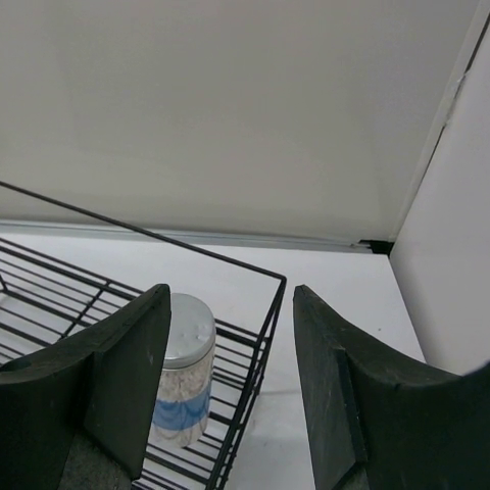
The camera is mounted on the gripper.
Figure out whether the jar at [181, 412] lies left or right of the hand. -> Left.
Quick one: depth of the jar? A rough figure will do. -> 312 mm.
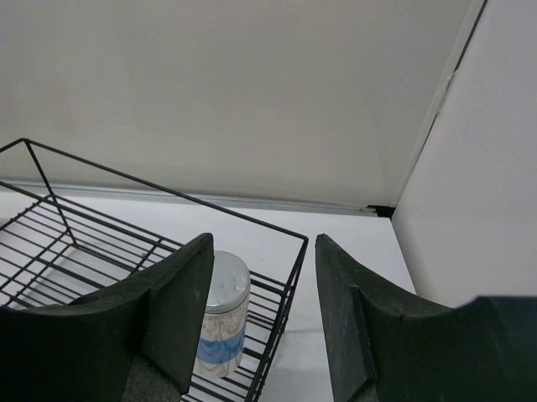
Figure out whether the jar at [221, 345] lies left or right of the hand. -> Left.
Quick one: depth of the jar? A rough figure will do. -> 305 mm.
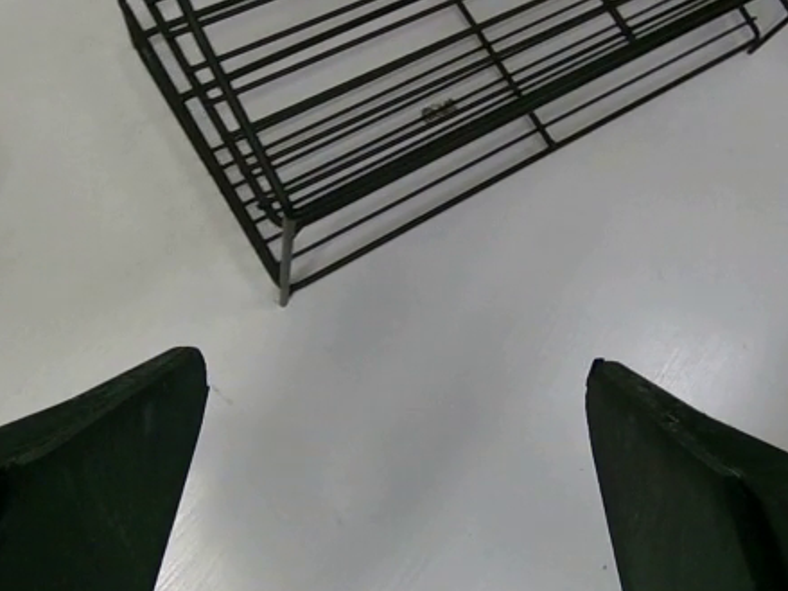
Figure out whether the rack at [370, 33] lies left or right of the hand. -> Left.
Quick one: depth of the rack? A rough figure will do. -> 495 mm.
